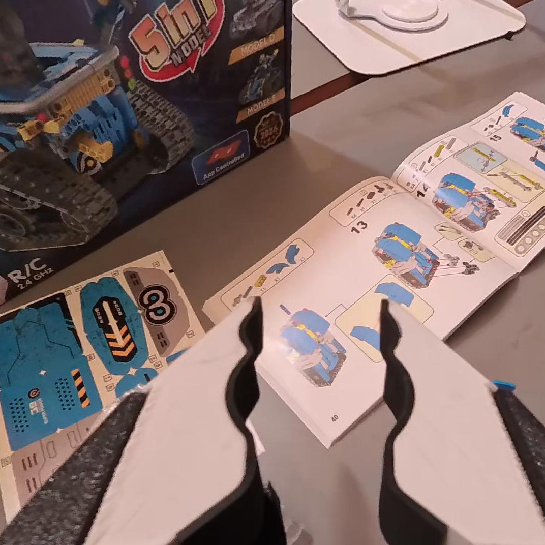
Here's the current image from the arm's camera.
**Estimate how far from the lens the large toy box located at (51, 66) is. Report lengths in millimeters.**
237 millimeters from the camera.

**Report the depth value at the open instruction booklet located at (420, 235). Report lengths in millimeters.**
280 millimeters or so.

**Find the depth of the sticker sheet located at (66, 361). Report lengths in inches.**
About 10.6 inches from the camera.

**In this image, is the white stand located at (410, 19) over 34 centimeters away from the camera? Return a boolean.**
true

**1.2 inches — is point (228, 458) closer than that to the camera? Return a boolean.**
false

